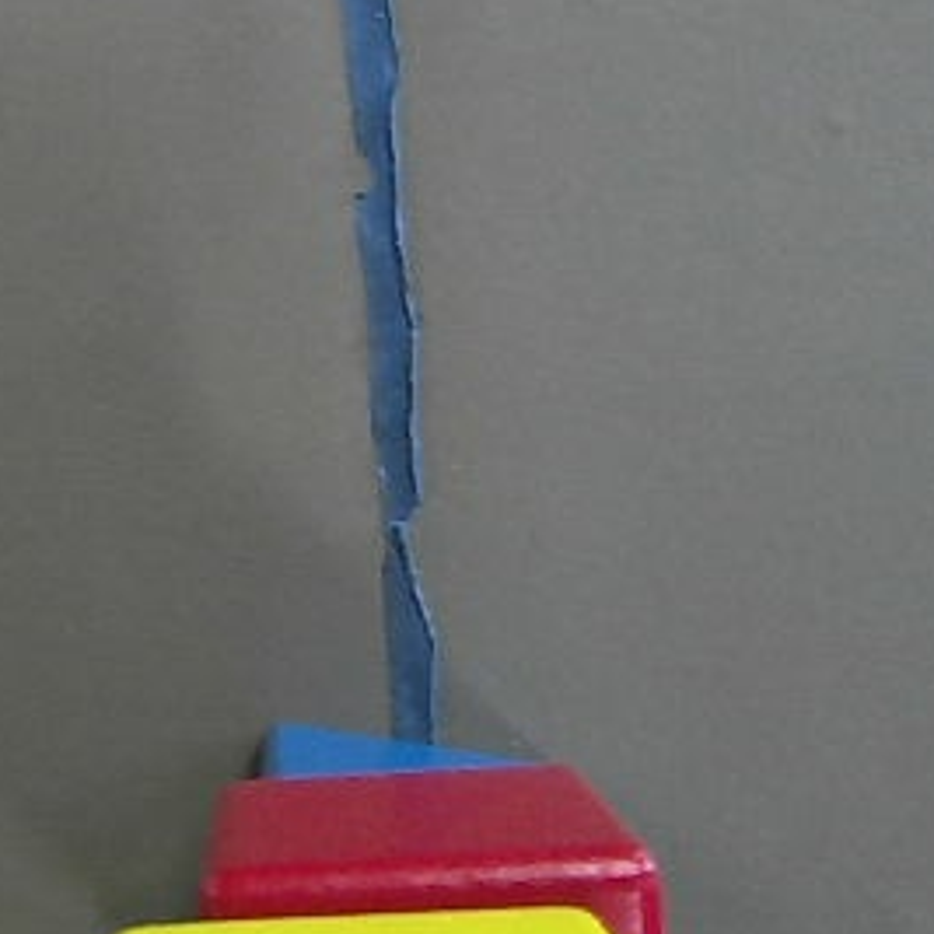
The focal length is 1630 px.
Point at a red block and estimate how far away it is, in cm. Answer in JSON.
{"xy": [414, 837], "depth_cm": 19.7}
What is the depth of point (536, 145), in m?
0.28
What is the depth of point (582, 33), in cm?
28.5
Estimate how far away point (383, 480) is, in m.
0.28
